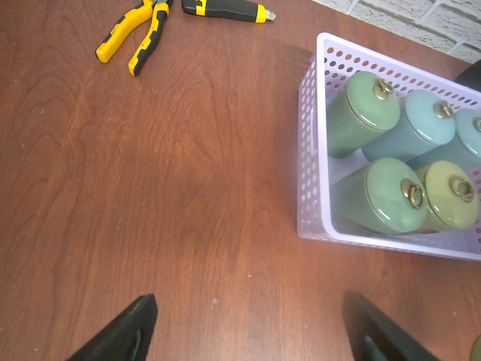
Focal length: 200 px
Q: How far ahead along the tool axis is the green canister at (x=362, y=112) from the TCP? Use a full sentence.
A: The forward offset of the green canister at (x=362, y=112) from the gripper's fingertips along the gripper's axis is 19.0 cm.
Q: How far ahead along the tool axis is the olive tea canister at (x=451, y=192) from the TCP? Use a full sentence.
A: The forward offset of the olive tea canister at (x=451, y=192) from the gripper's fingertips along the gripper's axis is 14.0 cm.
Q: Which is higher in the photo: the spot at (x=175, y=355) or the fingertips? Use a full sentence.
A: The fingertips are higher in the photo.
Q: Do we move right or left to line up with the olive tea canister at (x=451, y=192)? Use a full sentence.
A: Relative to the end effector, the olive tea canister at (x=451, y=192) falls on the right.
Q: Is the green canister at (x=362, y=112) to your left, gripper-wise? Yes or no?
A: No
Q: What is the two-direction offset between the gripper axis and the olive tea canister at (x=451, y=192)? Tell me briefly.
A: Move 22.8 cm right and 2.3 cm down.
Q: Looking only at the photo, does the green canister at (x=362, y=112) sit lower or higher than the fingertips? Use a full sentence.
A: In the photo, the green canister at (x=362, y=112) appears higher than the fingertips.
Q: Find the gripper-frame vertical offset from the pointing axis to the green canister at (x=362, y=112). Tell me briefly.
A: It's 5.2 cm up in the gripper's frame.
